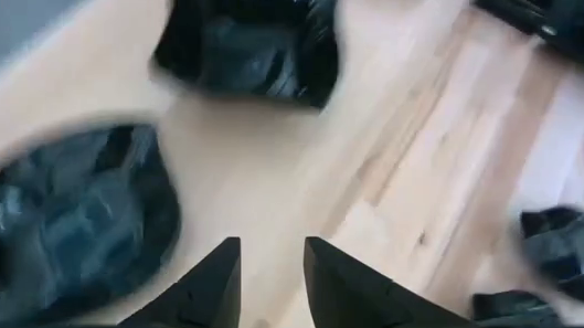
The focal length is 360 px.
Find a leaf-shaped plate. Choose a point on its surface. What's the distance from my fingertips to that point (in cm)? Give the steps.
Where the fingertips would meet: pixel (275, 256), depth ≈ 11.0 cm
Leaf-shaped plate: pixel (68, 217), depth ≈ 15.0 cm
Ahead = object depth - fingertip depth = 15.0 - 11.0 = 4.0 cm
Right of the fingertips ≈ -8.3 cm
Down from the fingertips ≈ -0.9 cm
Total distance = √(ahead² + right² + down²) = √(4.0² + (-8.3)² + (-0.9)²) = 9.3 cm
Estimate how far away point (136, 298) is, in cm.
15.9
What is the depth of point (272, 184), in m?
0.184
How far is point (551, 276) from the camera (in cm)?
32.9
